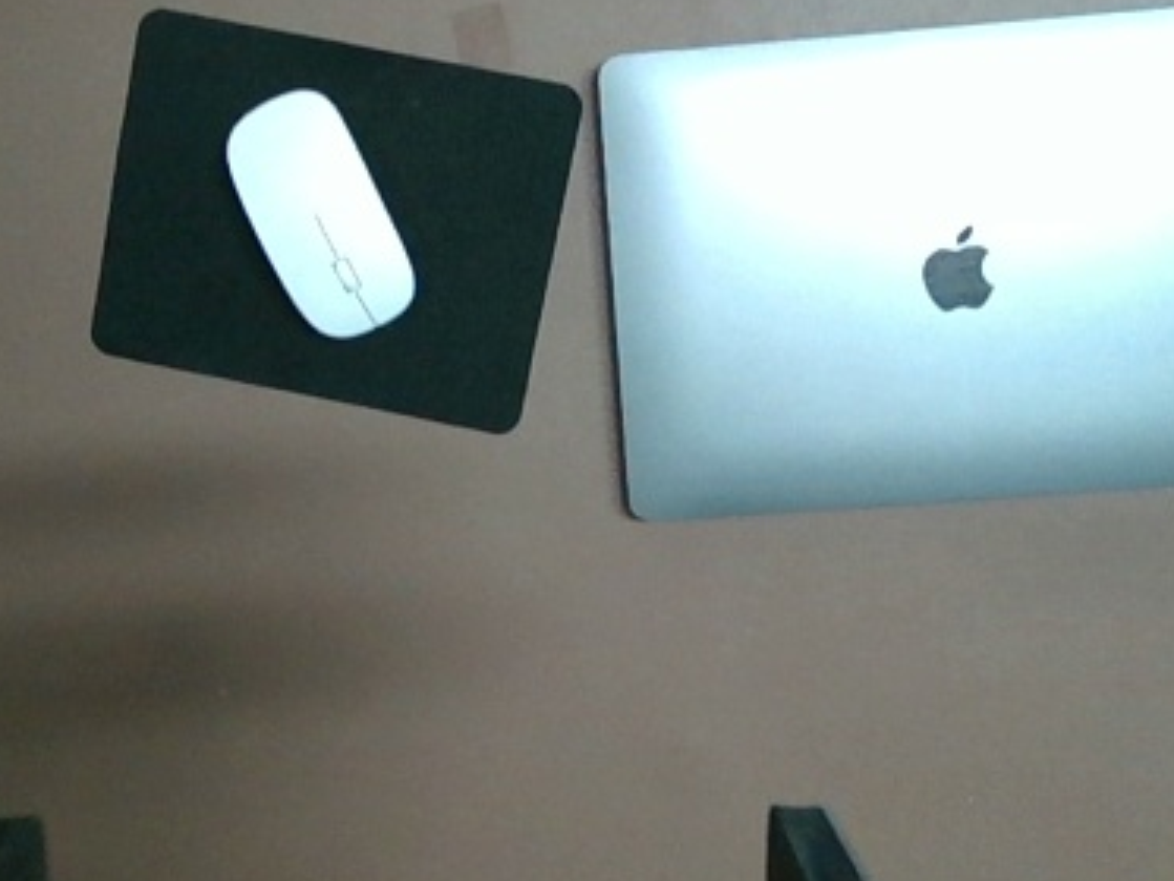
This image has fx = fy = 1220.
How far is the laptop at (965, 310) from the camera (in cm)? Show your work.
Actual size ≈ 20.7 cm
Edge pixels: (946, 29), (979, 494)
Apparent size = sqrt((979 - 946)^2 + (494 - 29)^2) = 466 px
Depth = focal length * actual size / apparent size = 1220 * 20.7 / 466 = 54.2 cm
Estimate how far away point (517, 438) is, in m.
0.569
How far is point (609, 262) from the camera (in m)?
0.551
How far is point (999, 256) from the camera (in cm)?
53.9
